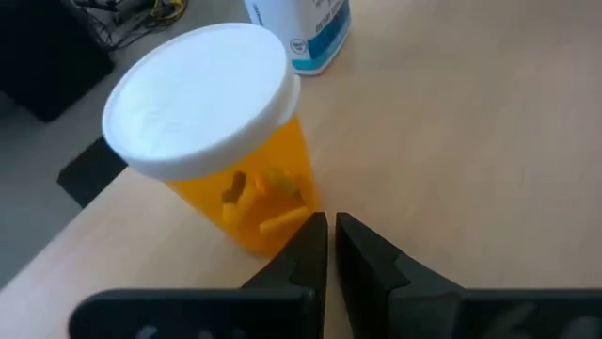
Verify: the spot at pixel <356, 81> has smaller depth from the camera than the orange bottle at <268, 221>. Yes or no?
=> no
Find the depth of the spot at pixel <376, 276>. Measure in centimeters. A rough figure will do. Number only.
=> 6
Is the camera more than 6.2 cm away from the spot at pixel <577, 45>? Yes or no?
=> yes
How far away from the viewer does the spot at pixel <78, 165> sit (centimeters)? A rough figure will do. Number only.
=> 166
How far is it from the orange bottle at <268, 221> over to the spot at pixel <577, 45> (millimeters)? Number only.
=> 154
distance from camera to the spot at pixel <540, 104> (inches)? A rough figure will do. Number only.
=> 5
